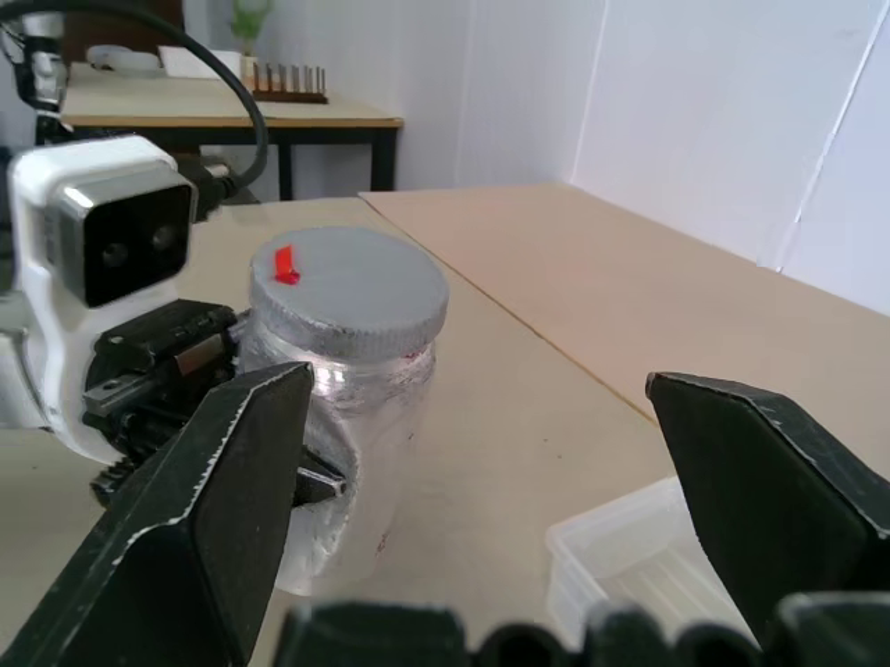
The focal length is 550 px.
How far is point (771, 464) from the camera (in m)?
0.070
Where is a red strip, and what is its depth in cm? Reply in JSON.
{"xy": [285, 271], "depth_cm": 16.2}
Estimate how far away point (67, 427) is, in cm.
18.1
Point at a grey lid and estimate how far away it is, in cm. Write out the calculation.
Location: (369, 298)
Edges: (252, 286), (447, 300)
Size in pixels = sqrt((447 - 252)^2 + (300 - 286)^2) = 196 px
Real size: about 5.7 cm
Distance = focal length * real size / size in pixels = 550 * 5.7 / 196 = 16.0 cm
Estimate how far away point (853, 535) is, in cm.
5.9
